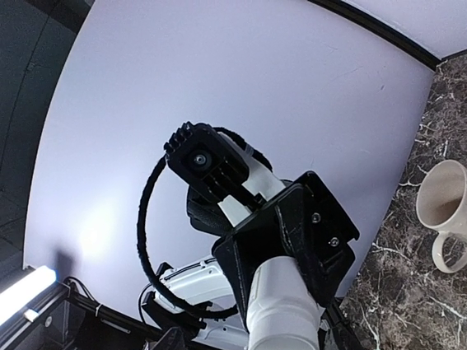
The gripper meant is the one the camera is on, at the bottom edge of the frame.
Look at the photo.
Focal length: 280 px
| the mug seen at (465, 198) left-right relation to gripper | right |
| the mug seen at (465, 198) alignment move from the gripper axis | right by 23.7 cm, down by 2.4 cm |
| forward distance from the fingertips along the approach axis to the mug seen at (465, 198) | 17.3 cm |
